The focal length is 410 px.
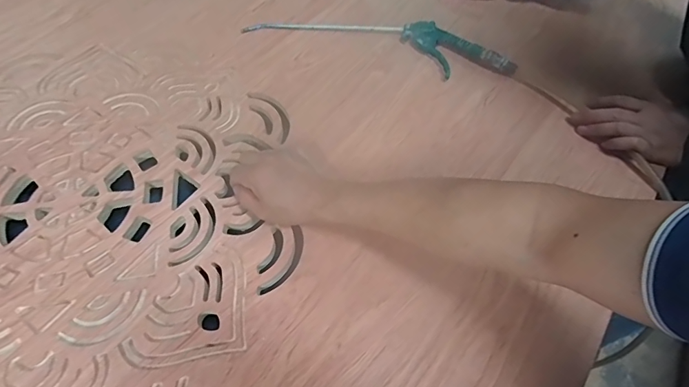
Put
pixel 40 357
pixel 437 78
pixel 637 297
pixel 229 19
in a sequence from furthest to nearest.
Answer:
pixel 229 19 > pixel 437 78 > pixel 40 357 > pixel 637 297

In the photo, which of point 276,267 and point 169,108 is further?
point 169,108

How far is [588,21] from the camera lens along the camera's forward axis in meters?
0.70

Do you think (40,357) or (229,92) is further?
(229,92)

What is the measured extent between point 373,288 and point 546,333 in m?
0.19

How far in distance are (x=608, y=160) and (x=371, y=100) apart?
335mm

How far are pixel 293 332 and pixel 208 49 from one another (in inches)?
18.69

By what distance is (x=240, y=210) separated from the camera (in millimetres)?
515

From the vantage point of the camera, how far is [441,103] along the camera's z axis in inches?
23.93

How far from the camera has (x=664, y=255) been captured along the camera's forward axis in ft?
0.81

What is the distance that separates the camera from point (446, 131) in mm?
580

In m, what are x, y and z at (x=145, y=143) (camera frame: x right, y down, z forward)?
(-0.272, -0.068, 0.563)

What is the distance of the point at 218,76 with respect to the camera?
0.63m

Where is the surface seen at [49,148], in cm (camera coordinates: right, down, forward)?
(-39.8, -6.1, 55.7)

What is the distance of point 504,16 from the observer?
0.70 meters

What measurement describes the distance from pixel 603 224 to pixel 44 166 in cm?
63.3

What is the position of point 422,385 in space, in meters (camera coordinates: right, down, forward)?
(0.077, 0.191, 0.410)

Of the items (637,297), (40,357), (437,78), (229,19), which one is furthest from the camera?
(229,19)

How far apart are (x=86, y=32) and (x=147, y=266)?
1.485 ft

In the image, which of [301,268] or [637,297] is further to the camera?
[301,268]

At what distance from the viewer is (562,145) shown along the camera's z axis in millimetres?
574

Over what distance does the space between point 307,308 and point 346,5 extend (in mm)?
549

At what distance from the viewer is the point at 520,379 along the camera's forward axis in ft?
1.36
